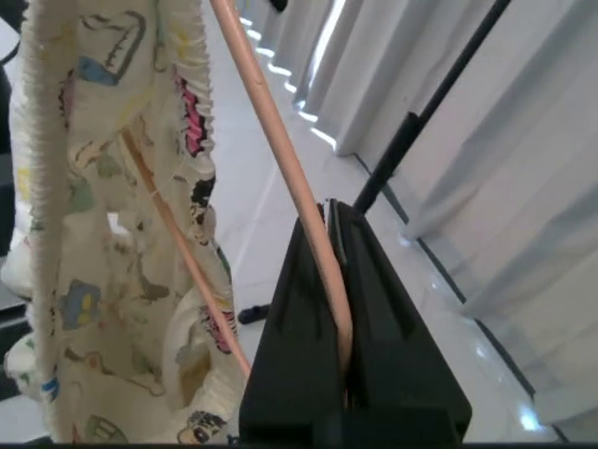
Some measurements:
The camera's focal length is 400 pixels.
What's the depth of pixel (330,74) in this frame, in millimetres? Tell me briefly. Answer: The depth of pixel (330,74) is 1929 millimetres.
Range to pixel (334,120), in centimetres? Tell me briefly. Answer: Pixel (334,120) is at a depth of 197.6 centimetres.
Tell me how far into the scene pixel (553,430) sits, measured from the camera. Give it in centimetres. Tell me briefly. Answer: Pixel (553,430) sits 132.1 centimetres from the camera.
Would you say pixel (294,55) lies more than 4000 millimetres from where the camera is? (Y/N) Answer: N
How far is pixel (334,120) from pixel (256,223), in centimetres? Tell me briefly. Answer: Measured in 3D, the distance from pixel (334,120) to pixel (256,223) is 76.3 centimetres.
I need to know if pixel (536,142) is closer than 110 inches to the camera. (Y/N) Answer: Y
